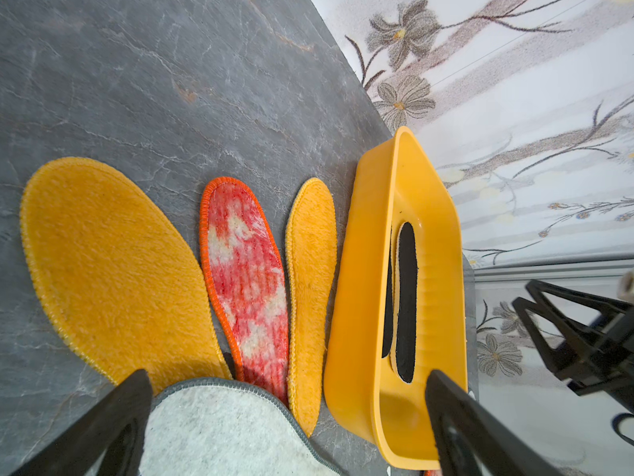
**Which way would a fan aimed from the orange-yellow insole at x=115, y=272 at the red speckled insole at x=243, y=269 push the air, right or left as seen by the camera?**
right

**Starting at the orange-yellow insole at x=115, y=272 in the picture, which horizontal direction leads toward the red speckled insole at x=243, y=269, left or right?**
right

